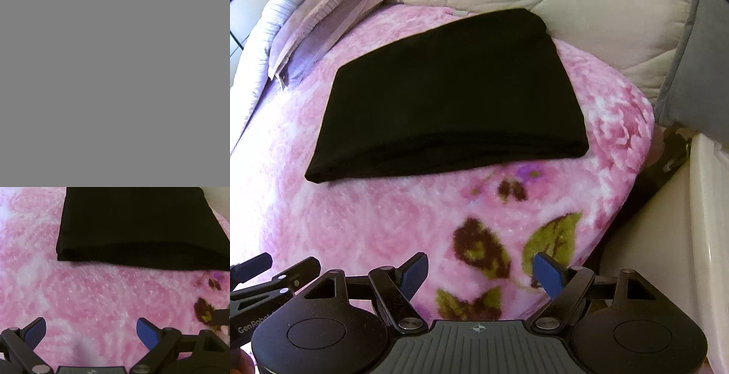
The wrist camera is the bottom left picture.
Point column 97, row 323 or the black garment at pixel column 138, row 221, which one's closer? Should be point column 97, row 323.
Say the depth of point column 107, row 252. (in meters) Roughly 0.257 m from the viewpoint.
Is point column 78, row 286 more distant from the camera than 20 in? no
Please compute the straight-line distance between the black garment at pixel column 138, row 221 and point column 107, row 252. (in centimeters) That's roughly 7.7 cm.
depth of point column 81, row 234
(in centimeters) Roughly 25.4 cm from the viewpoint.
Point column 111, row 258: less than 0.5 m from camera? yes
